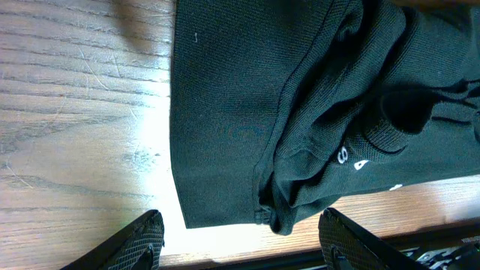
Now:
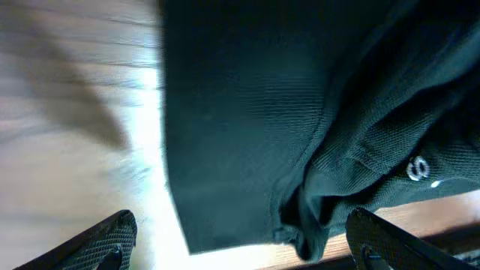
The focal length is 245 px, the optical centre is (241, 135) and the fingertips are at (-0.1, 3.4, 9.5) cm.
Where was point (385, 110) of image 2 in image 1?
[316, 114]
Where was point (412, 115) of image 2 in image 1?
[336, 118]
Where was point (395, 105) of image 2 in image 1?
[321, 111]
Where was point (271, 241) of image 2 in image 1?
[253, 221]
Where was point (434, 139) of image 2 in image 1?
[349, 134]
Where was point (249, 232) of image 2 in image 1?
[235, 212]
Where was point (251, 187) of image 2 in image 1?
[236, 173]
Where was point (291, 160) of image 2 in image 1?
[261, 149]
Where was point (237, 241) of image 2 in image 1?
[225, 219]
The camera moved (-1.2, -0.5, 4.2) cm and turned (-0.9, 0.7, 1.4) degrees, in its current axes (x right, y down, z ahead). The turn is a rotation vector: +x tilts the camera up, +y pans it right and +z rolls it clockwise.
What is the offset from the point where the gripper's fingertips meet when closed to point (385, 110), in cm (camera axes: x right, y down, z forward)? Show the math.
In image 1: (316, 114)
Lens distortion: small
With the camera's turn undone = (316, 114) rotated by (0.9, -0.7, -1.4) degrees = (312, 108)
Shift in x = 312 - 385 = -73 px
Pixels from centre = 312 - 241 = 71 px
Depth = (focal length × move right - pixels from centre × move ahead) / shift = (245 × (-1.2) - 71 × 4.2) / (-73) = (-294 - 298.2) / (-73) = -592.2 / (-73) = 8.1 cm
Right of the camera = (x - centre x) × depth / focal length = (385 - 241) × 8.1 / 245 = 4.8 cm
Down from the camera = (y - centre y) × depth / focal length = (110 - 135) × 8.1 / 245 = -0.8 cm
Offset = (right, down, depth) - fingertips = (4.8, -0.8, 8.1) - (-0.1, 3.4, 9.5) = (4.9, -4.2, -1.4) cm
Between the fingers? no
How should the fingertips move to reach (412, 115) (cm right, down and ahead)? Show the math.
In image 1: (336, 118)
Lens distortion: small
With the camera's turn undone = (336, 118) rotated by (0.9, -0.7, -1.4) degrees = (332, 112)
Shift in x = 332 - 412 = -80 px
Pixels from centre = 332 - 241 = 91 px
Depth = (focal length × move right - pixels from centre × move ahead) / shift = (245 × (-1.2) - 91 × 4.2) / (-80) = (-294 - 382.2) / (-80) = -676.2 / (-80) = 8.5 cm
Right of the camera = (x - centre x) × depth / focal length = (412 - 241) × 8.5 / 245 = 5.9 cm
Down from the camera = (y - centre y) × depth / focal length = (115 - 135) × 8.5 / 245 = -0.7 cm
Offset = (right, down, depth) - fingertips = (5.9, -0.7, 8.5) - (-0.1, 3.4, 9.5) = (6.0, -4.1, -1.0) cm
Between the fingers? no
